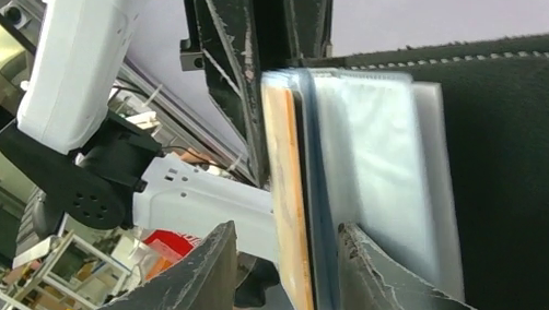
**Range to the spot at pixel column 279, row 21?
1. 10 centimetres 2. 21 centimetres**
2

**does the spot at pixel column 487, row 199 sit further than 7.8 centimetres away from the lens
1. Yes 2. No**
1

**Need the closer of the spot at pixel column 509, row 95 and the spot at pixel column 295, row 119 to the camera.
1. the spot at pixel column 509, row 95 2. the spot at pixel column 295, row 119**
1

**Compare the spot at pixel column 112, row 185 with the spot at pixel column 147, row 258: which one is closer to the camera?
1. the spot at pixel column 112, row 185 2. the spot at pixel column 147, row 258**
1

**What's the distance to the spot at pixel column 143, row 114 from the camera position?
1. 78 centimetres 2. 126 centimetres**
1

